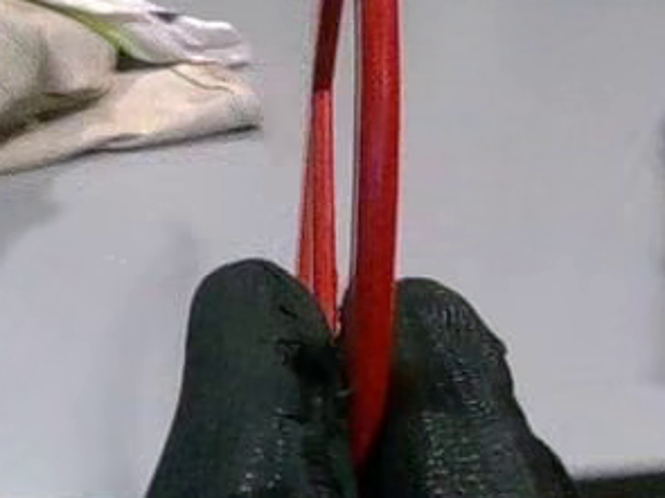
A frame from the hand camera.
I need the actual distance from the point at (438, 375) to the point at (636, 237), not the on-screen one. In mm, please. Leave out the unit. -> 354
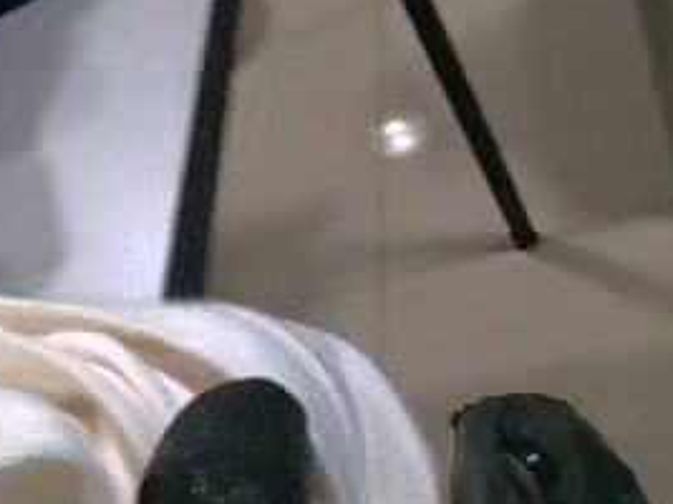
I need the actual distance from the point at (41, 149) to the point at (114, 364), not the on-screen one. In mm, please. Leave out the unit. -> 196
